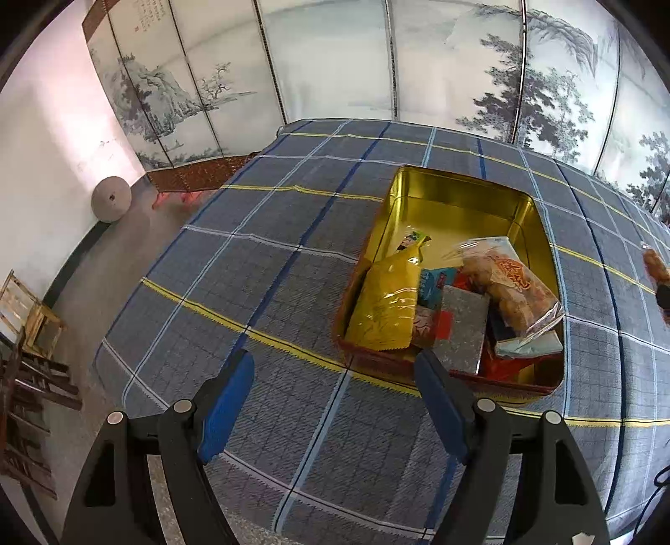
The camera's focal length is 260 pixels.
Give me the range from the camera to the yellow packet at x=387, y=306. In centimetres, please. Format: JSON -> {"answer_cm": 17.5}
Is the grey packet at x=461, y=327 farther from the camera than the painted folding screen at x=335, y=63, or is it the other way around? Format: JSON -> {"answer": "painted folding screen"}
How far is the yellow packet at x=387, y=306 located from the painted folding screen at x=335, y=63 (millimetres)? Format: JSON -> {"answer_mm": 1039}
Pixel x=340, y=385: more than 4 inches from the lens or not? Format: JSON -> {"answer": true}
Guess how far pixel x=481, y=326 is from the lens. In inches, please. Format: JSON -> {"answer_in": 5.8}
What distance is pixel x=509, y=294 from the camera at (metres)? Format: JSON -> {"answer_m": 0.140}
